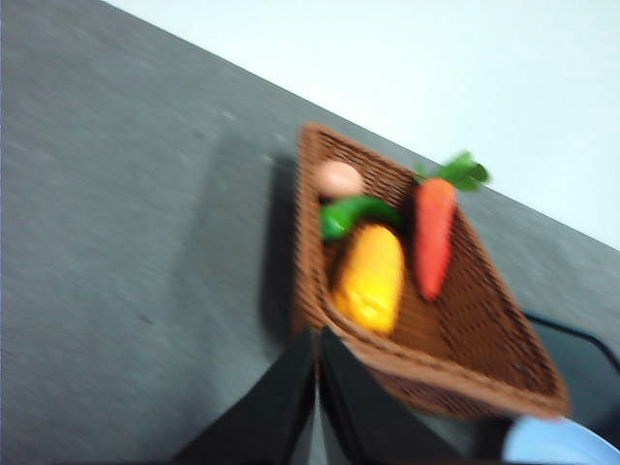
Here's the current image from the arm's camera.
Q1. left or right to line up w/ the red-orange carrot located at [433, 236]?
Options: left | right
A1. right

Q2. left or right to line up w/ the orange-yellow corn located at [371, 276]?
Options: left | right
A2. right

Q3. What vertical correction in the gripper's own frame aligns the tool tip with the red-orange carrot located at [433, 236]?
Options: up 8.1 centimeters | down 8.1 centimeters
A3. down 8.1 centimeters

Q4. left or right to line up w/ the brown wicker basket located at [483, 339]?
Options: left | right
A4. right

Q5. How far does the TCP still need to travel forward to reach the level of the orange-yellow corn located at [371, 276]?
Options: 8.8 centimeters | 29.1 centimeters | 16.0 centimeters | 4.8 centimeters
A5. 16.0 centimeters

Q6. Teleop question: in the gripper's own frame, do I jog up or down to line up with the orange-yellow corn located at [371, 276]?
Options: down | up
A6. down

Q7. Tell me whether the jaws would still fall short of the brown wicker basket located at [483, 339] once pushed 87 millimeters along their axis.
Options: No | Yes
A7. Yes

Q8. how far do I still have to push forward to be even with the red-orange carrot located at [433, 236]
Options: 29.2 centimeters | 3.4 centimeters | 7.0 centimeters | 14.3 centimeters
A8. 29.2 centimeters

